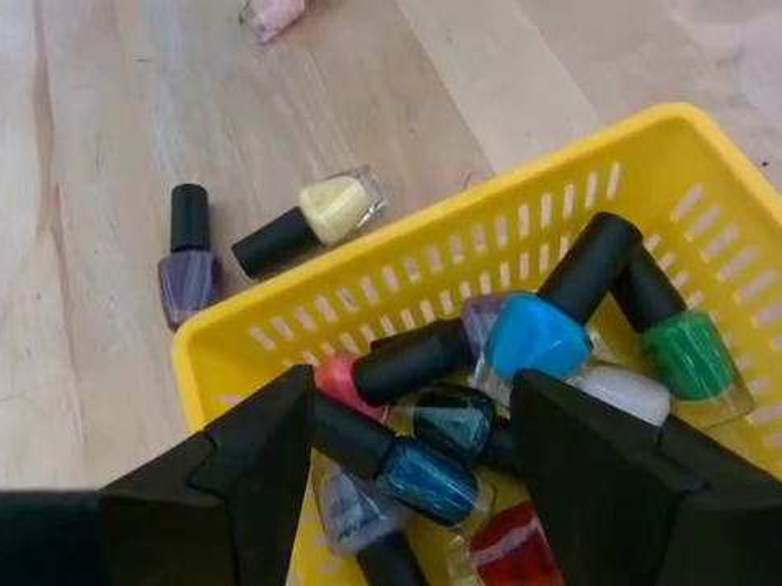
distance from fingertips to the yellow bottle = 10.6 centimetres
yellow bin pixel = (518, 228)
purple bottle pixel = (186, 267)
